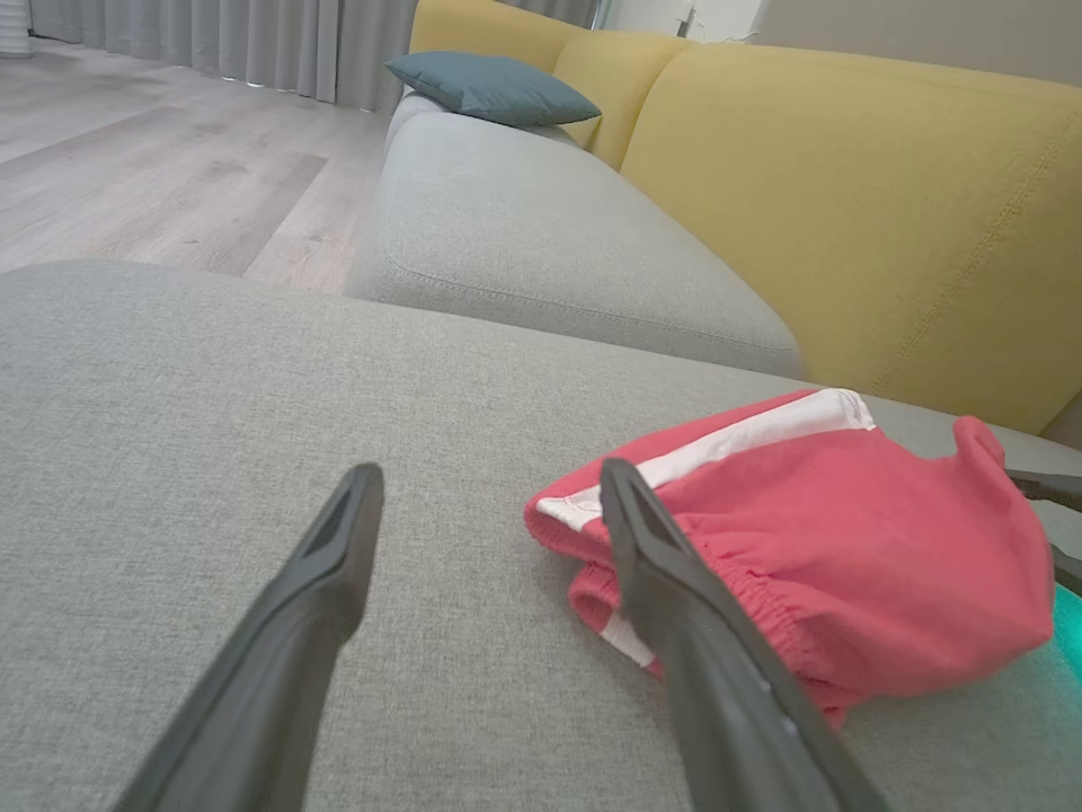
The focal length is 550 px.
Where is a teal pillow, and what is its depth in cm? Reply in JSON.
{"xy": [495, 88], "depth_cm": 149.2}
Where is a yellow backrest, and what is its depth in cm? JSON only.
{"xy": [956, 212], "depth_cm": 56.9}
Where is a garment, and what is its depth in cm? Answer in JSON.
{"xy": [861, 514], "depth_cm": 27.1}
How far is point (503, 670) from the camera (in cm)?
18.6
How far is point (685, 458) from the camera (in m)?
0.248
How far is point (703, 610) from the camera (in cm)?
7.2
